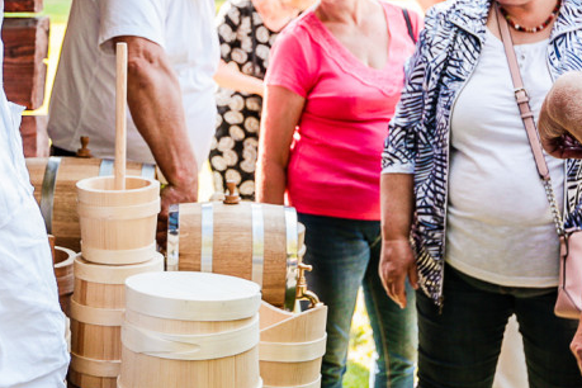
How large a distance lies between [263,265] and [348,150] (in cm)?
128

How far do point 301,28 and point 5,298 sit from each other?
1995 mm

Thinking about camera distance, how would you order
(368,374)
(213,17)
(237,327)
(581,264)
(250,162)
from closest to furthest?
(237,327)
(581,264)
(213,17)
(250,162)
(368,374)

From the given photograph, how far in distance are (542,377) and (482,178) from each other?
0.62 m

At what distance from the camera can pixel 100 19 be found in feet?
9.24

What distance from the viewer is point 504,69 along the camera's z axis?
8.66 ft

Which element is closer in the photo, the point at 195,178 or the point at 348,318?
the point at 195,178

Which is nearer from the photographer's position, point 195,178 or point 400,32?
point 195,178

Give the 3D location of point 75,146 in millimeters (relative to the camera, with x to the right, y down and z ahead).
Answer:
(-653, -145, 2868)

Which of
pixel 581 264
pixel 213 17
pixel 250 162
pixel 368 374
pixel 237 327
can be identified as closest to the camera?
pixel 237 327

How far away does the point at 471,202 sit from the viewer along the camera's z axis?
8.65 feet

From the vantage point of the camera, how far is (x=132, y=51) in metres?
2.62

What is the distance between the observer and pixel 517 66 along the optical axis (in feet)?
8.62

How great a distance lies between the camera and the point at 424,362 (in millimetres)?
2792

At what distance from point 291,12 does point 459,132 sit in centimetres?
161

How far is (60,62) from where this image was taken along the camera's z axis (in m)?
2.93

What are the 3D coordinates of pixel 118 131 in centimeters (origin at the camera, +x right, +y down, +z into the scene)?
(-37, -13, 201)

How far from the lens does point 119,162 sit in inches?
79.7

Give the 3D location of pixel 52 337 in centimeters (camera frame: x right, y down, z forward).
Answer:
(-42, 25, 167)

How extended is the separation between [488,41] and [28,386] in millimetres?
1639

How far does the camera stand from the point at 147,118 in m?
2.63

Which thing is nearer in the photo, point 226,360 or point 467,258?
point 226,360

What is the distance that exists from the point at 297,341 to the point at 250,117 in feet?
7.41
